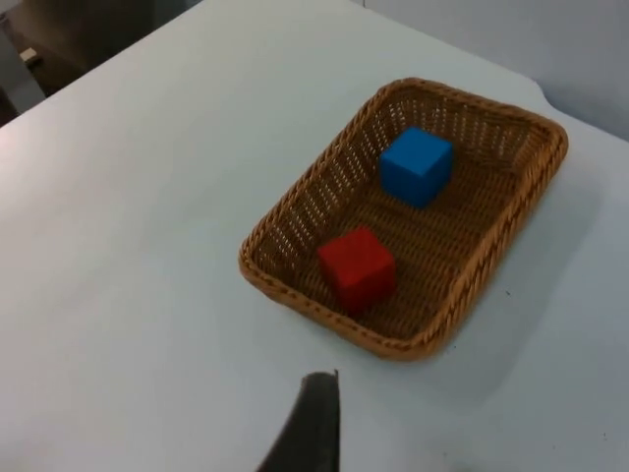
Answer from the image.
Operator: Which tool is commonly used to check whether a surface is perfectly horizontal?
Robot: A spirit level
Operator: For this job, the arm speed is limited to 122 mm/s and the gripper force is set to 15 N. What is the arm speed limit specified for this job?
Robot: The arm speed is limited to 122 mm/s.
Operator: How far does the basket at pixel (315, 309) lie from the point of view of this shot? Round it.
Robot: about 48 centimetres
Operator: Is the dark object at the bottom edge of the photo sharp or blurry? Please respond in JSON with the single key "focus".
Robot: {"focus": "blurry"}
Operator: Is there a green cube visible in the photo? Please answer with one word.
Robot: No
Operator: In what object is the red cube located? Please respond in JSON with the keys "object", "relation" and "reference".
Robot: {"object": "red cube", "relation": "in", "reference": "wicker basket"}
